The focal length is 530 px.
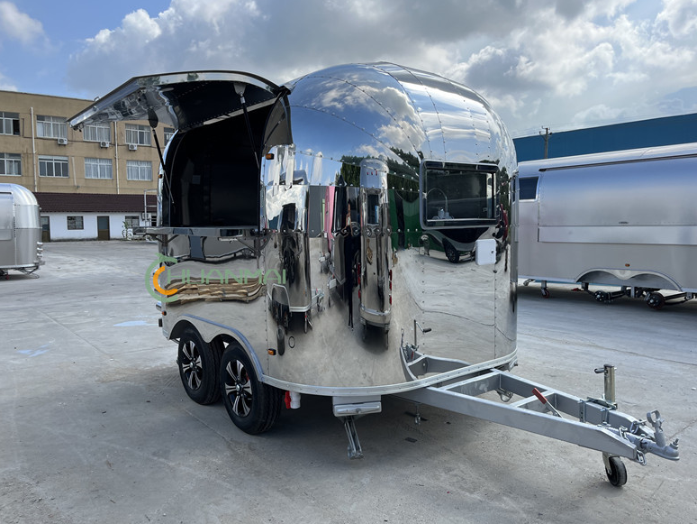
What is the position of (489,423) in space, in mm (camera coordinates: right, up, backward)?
(1325, -1515, -5002)

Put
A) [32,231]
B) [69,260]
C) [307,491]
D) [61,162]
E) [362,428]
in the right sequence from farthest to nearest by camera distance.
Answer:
[61,162]
[69,260]
[32,231]
[362,428]
[307,491]

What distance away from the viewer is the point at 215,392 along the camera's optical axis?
5.48 m

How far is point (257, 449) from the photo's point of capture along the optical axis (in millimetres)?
4478

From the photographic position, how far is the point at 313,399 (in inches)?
222

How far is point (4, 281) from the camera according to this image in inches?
675

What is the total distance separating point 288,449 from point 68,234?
43538 mm

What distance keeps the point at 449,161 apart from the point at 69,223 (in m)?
44.4

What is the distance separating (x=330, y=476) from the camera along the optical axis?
4.00m

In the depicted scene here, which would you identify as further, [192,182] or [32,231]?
[32,231]

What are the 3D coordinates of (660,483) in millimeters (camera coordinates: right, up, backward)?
(2265, -1608, -3857)

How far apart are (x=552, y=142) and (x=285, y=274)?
41833 mm

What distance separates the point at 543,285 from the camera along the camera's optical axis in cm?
1234

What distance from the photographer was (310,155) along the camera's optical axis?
3.93 m

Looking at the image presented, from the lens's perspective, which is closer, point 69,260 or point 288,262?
point 288,262

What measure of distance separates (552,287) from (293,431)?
11.3 m

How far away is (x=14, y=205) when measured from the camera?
55.4 feet

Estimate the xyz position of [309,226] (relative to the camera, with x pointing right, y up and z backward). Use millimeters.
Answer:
(-288, 258, -3919)

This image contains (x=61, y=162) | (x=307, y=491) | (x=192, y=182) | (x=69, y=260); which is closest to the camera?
(x=307, y=491)

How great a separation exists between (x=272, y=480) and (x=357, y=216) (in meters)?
2.05

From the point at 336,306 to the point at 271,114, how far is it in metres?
1.67

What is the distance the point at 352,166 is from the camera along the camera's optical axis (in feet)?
12.6
